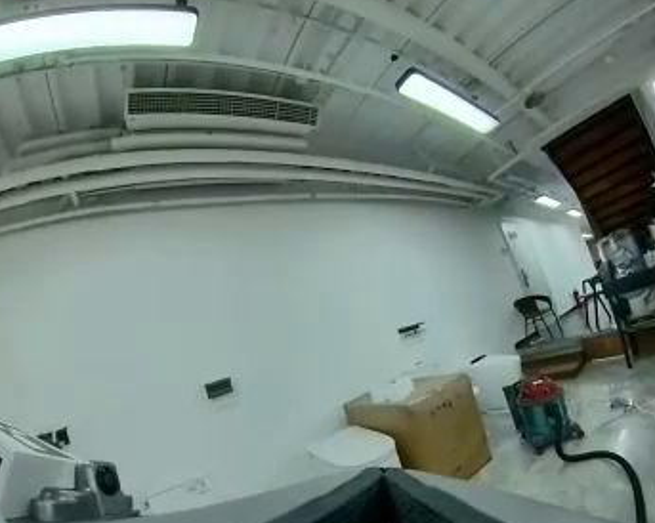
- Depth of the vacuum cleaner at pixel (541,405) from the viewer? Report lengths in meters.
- That's 1.312 m.
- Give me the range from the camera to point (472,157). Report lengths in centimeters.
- Maybe 348.5 cm.
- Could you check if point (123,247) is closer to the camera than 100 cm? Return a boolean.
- False
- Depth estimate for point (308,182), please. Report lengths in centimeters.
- Around 292.3 cm.
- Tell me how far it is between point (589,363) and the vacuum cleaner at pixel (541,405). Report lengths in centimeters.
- My estimate is 189.4 cm.
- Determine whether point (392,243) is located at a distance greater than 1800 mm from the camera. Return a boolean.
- True
